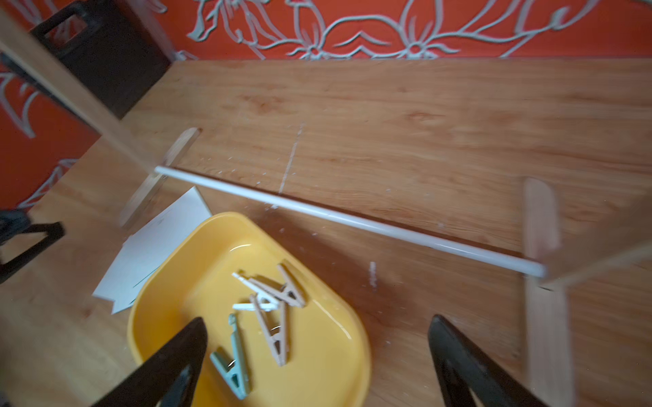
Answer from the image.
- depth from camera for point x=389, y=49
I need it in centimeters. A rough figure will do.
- The camera is 50cm from point x=389, y=49.
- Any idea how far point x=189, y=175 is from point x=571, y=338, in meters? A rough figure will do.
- roughly 0.54m
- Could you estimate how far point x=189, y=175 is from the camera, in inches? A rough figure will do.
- Roughly 16in.
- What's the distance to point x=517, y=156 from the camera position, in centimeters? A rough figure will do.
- Depth: 31cm.
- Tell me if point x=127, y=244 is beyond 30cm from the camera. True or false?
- true
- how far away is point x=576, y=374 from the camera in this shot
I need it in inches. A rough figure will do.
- Roughly 8in.
